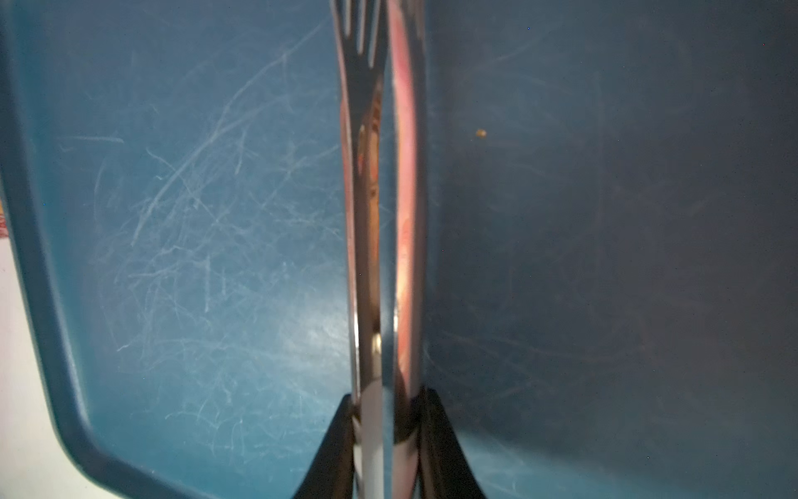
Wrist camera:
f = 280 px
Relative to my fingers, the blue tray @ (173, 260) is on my left.
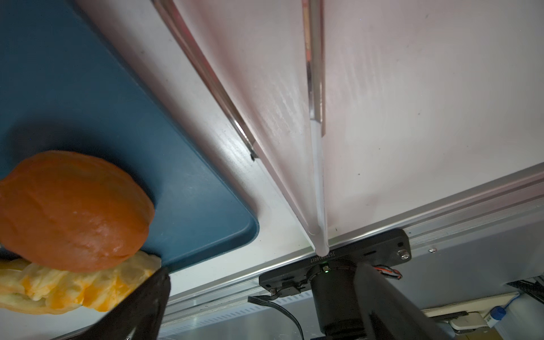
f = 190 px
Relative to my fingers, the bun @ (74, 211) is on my left.
